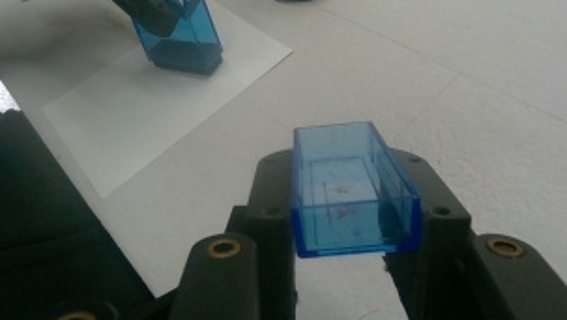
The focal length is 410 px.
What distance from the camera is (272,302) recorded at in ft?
0.26

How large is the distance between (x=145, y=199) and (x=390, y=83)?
15.4 centimetres

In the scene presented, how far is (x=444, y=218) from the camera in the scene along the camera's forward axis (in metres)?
0.07

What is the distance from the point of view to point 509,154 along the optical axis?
0.634 ft

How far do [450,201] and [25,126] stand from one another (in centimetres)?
30.1

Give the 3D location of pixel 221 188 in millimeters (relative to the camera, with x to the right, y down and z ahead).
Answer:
(-33, 15, 221)

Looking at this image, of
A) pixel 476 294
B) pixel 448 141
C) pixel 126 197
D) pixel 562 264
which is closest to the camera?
pixel 476 294

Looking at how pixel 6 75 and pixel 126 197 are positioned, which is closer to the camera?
pixel 126 197

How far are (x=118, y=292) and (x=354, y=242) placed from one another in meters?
0.17

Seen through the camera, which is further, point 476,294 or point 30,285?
point 30,285

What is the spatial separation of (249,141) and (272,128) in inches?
0.59

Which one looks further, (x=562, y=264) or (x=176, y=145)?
(x=176, y=145)

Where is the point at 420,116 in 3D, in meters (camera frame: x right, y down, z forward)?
(0.075, -0.023, 0.218)

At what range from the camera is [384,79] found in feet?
0.78

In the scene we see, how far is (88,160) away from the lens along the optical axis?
25.5 cm

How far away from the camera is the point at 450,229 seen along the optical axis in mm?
72

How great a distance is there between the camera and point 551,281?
0.199 feet

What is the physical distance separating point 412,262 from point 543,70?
19.5 centimetres

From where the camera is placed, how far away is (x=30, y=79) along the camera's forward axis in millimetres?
317

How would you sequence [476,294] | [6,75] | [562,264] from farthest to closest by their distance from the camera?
1. [6,75]
2. [562,264]
3. [476,294]

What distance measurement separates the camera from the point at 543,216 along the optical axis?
174mm

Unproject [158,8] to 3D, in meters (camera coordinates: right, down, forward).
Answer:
(-0.071, -0.086, 0.234)

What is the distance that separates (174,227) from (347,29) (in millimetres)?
168
